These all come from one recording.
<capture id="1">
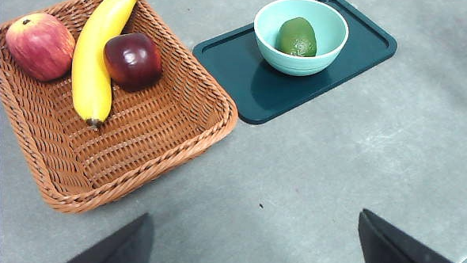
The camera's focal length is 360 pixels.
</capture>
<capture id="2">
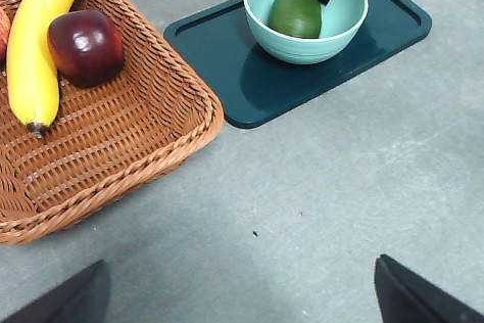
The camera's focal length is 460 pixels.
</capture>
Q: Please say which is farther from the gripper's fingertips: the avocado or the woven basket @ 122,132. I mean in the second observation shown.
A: the avocado
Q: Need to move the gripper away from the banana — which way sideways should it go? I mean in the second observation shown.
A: right
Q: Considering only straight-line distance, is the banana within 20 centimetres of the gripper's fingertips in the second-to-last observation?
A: no
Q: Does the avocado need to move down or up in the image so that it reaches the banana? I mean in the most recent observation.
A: down
